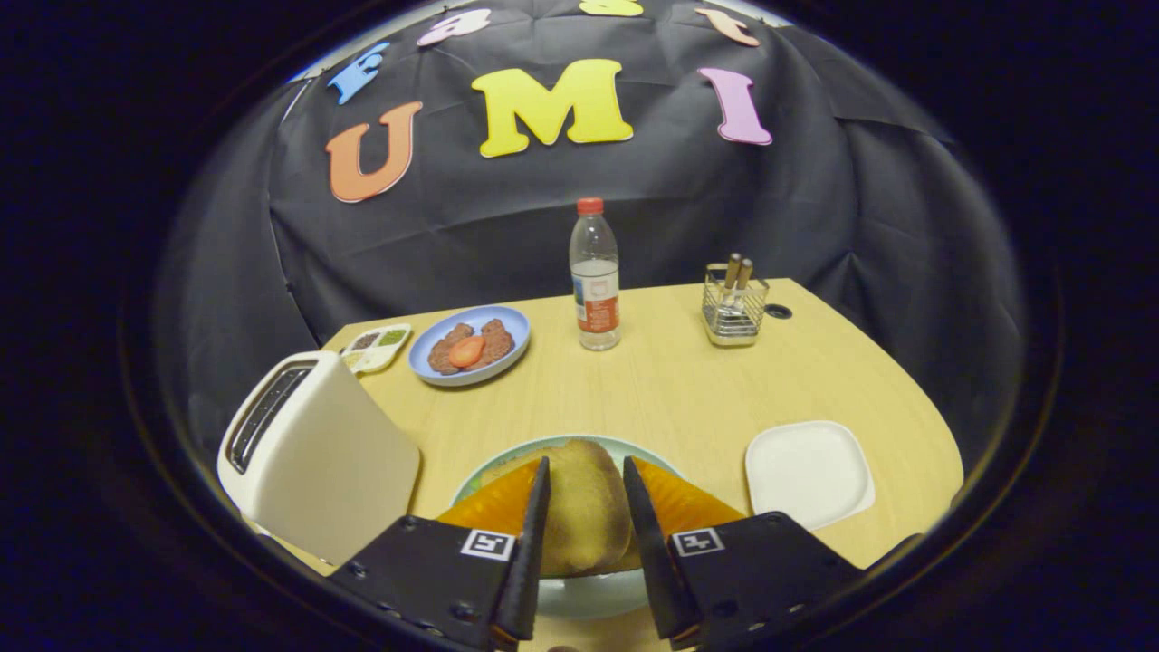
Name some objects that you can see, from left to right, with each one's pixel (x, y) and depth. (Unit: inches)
brown meat patty: [438, 359]; 16.0 in
tomato slice: [467, 351]; 15.9 in
brown meat patty: [498, 341]; 17.2 in
blue plate: [514, 321]; 19.2 in
plastic bottle: [593, 254]; 13.6 in
metal wire basket: [732, 317]; 15.3 in

